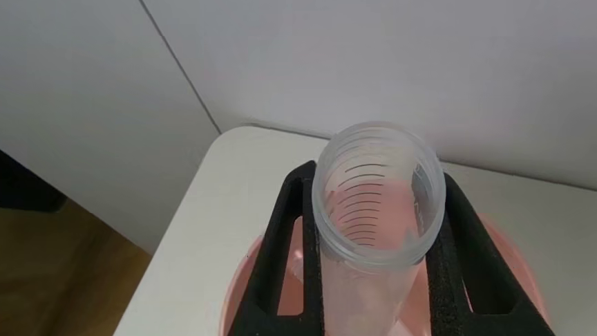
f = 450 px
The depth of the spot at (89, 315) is 113.3 cm.
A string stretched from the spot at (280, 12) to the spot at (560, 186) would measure 21.2 cm.
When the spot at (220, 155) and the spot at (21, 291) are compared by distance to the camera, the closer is the spot at (220, 155).
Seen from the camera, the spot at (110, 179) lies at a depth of 59.4 cm.
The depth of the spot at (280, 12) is 24.7 cm.
